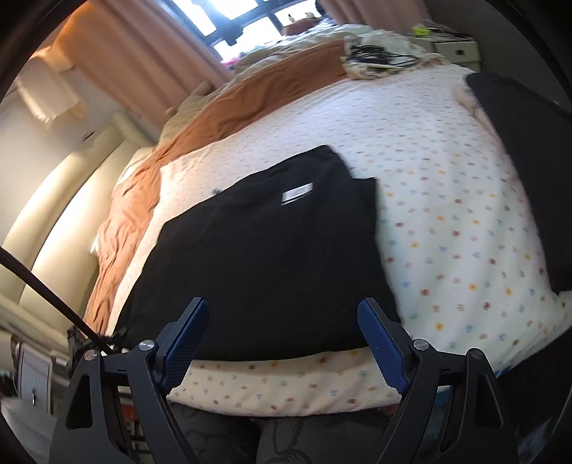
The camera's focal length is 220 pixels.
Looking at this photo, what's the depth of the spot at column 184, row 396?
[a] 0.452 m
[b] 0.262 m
b
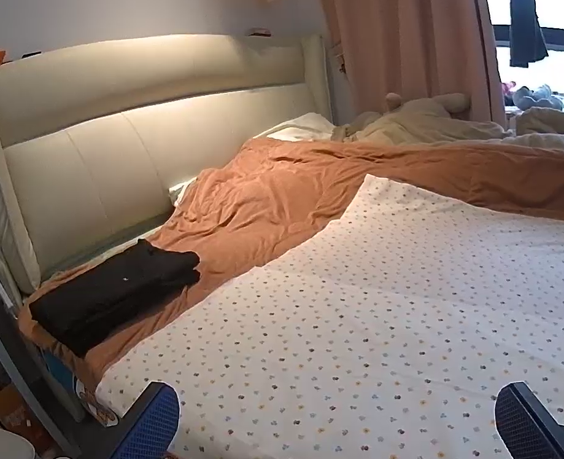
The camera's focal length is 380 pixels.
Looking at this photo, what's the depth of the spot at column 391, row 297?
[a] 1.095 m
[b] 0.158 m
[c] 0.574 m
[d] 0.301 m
c
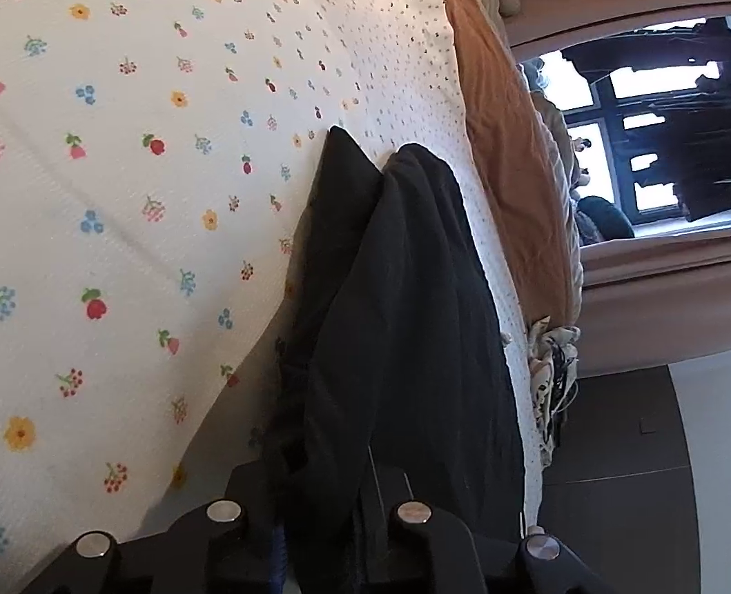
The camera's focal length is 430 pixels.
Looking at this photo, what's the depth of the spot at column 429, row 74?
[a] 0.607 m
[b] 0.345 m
a
